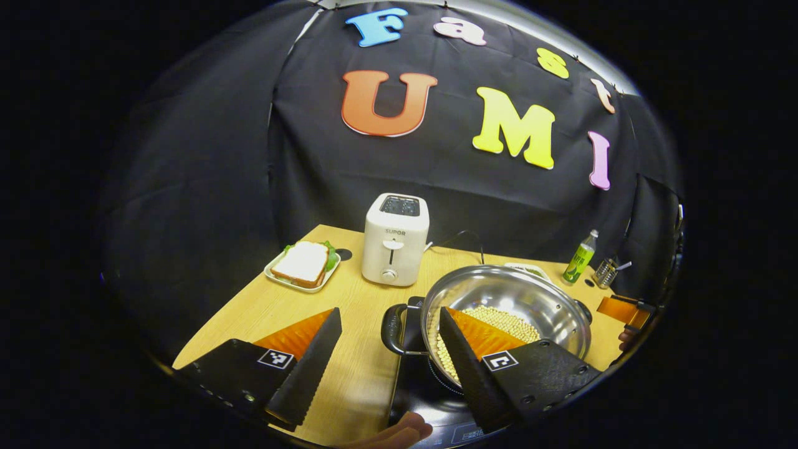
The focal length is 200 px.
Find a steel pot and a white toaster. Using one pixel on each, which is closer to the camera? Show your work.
Steel pot: at (494, 285), depth ≈ 30.6 cm
White toaster: at (397, 217), depth ≈ 37.0 cm
Depths: 30.6 < 37.0
Closer to the camera: steel pot
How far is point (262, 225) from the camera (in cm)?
58.9
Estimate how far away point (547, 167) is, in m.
0.571
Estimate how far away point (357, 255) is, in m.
0.501
